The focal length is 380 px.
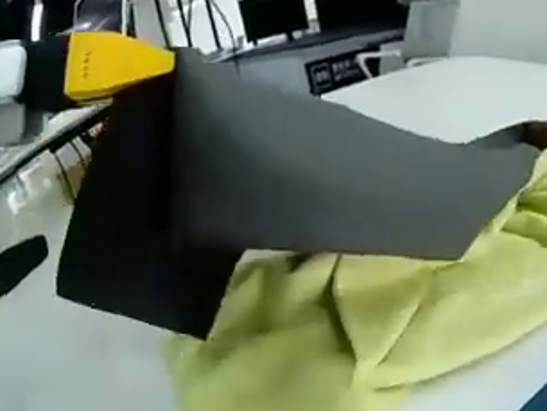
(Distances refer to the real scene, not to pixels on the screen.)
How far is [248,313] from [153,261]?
0.061 metres

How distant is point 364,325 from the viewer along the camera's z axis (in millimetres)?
148

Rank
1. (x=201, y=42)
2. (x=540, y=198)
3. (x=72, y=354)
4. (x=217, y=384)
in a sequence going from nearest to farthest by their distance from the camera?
(x=217, y=384) → (x=540, y=198) → (x=72, y=354) → (x=201, y=42)

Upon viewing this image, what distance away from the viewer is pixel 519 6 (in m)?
1.892

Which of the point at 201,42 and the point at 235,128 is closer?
the point at 235,128

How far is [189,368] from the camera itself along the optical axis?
17.9cm

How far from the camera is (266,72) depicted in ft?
7.501

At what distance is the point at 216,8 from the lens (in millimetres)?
5206

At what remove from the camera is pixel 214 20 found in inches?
211.55

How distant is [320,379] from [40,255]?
39.5 centimetres

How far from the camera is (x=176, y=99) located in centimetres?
14.5

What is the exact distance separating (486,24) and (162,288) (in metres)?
2.800

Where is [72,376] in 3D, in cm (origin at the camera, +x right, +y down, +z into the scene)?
(-13.8, 10.1, 20.7)

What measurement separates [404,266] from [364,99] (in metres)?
0.469

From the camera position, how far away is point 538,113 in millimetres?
411

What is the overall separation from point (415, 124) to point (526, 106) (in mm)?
188

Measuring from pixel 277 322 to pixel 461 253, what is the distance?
10.3cm

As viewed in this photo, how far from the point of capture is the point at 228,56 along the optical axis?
2.669 meters

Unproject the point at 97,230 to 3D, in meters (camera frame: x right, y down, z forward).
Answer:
(-0.076, 0.007, 0.152)

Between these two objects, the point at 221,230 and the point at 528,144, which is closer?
the point at 221,230

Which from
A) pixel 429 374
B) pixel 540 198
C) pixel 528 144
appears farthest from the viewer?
pixel 528 144

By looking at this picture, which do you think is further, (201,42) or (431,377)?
(201,42)

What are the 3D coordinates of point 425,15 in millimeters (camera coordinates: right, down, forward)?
(799, -1161, 1892)
